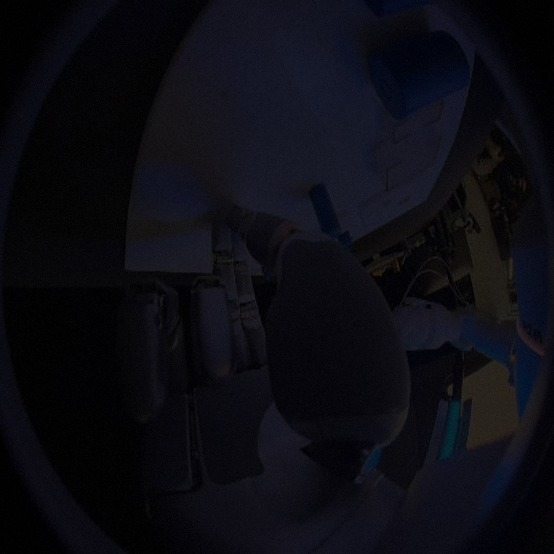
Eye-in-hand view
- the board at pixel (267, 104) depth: 0.065 metres
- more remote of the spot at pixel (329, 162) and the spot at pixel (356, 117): the spot at pixel (329, 162)
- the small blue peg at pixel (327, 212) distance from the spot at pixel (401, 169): 0.087 metres
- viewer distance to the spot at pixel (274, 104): 0.065 metres
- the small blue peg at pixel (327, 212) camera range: 0.116 metres
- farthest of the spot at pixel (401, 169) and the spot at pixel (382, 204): the spot at pixel (382, 204)
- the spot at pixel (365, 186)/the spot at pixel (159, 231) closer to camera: the spot at pixel (159, 231)
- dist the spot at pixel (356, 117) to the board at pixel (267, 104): 0.064 metres
